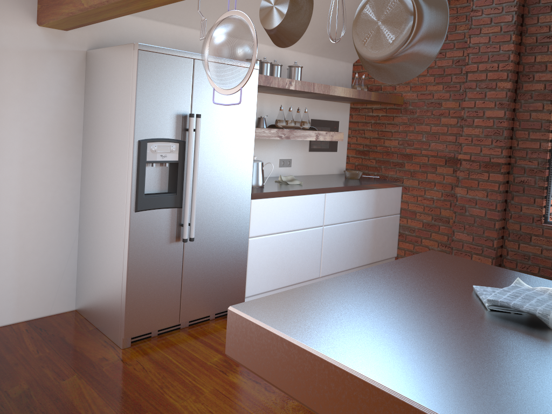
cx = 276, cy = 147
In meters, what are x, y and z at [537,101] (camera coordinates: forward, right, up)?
(3.84, 2.12, 0.37)

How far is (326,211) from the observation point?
393 cm

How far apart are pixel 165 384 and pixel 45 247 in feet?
4.19

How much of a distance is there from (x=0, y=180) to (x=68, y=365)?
1171 millimetres

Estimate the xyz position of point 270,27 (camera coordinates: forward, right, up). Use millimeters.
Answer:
(1305, -14, 330)

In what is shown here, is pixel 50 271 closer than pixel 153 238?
No

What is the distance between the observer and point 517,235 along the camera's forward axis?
3936 millimetres

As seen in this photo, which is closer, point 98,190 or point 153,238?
point 153,238

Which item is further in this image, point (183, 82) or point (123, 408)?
point (183, 82)

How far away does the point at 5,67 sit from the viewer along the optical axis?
9.35 ft

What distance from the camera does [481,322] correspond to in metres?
1.19

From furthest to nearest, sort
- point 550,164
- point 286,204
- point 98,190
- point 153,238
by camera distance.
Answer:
point 550,164
point 286,204
point 98,190
point 153,238

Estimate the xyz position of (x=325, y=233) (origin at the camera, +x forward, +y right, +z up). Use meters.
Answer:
(3.94, 0.41, -0.71)

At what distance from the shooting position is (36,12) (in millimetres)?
2948

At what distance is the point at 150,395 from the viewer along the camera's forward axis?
2321 millimetres

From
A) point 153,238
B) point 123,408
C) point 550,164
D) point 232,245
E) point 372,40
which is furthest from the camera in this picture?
point 550,164

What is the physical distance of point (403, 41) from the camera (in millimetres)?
1030

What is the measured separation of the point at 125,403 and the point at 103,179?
4.25 ft

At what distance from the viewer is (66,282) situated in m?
3.21

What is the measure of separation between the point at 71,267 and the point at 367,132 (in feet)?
10.3

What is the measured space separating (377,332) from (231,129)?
2205 millimetres

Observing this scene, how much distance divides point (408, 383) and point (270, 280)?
273cm

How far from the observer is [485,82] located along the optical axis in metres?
4.01
